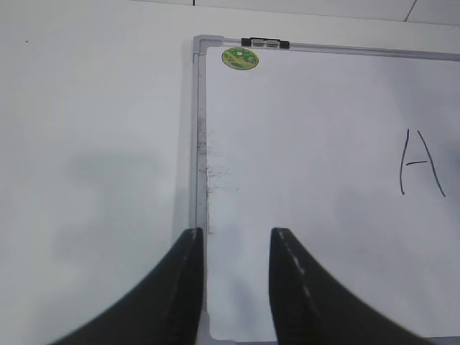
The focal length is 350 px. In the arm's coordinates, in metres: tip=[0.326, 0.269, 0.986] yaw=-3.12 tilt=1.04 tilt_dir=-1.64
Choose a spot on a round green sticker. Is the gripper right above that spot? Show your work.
Round green sticker: pixel (237, 57)
Where the gripper would land: below the image
Error right in the image ~ 0.032 m
Error up in the image ~ 0.368 m
Image right, in the arm's axes = (cos(yaw), sin(yaw)) = (cos(-3.12), sin(-3.12)) = (-1.000, -0.022)
Image up, in the arm's axes = (-sin(yaw), cos(yaw)) = (0.022, -1.000)
Move = error right * image right + error up * image up = 0.032 * (-1.000, -0.022) + 0.368 * (0.022, -1.000) = (-0.024, -0.369) m
Goal = tip + move = (0.326, 0.269) + (-0.024, -0.369) = (0.302, -0.100) m
Distance to move = sqrt((-0.024)**2 + (-0.369)**2) = 0.370 m
Lined up (within 0.02 m)? 0.370 >= 0.02, so no
